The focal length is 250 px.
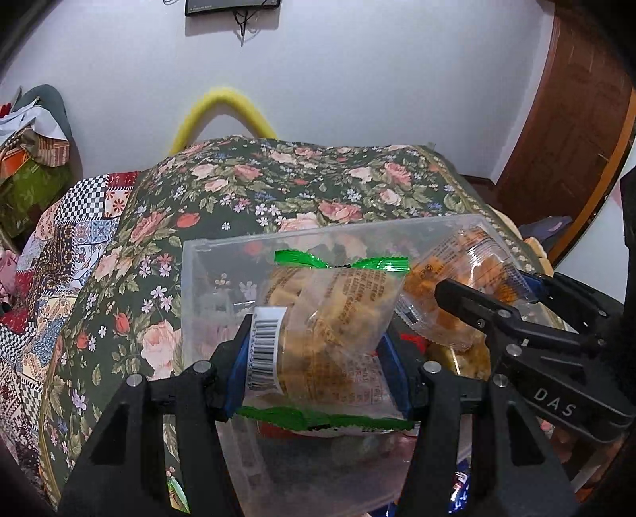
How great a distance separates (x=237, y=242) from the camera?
14.0 centimetres

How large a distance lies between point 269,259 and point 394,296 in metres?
0.082

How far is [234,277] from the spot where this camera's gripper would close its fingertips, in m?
0.057

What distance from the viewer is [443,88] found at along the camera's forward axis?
1.069 metres

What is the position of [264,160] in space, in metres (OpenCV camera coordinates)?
(-0.102, -0.179, 0.425)

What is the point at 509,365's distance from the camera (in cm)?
6.1

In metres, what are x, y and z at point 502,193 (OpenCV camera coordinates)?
(1.610, -0.552, 1.643)

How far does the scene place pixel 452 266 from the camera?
0.142 m

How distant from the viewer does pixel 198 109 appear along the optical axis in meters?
0.909

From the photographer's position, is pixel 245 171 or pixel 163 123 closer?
pixel 245 171

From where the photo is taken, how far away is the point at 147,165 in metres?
1.021

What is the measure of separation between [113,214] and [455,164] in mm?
2050

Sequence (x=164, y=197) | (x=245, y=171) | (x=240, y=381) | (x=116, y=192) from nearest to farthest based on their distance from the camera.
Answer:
(x=240, y=381), (x=164, y=197), (x=245, y=171), (x=116, y=192)

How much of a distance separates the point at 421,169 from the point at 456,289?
370mm

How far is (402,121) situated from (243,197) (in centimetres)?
134.9

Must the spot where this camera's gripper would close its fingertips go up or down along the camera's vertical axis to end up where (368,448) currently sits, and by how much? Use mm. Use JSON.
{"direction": "down", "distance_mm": 99}

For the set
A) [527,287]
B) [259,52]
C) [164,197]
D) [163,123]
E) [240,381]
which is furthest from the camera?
[163,123]

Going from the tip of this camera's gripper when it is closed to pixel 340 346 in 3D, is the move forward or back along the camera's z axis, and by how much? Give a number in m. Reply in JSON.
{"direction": "back", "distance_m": 0.050}

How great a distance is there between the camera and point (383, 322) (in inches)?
3.45

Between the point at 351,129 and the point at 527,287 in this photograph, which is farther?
the point at 351,129

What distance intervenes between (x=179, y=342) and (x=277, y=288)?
0.398ft

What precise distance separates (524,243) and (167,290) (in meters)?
0.483

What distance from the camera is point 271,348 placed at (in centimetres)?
7.9

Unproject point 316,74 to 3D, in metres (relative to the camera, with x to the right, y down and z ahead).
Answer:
(-0.012, -0.878, 0.936)

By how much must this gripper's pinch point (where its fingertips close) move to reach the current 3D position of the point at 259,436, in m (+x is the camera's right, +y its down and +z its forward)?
(-0.041, 0.089, 0.001)

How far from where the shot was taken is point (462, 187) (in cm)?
39.3
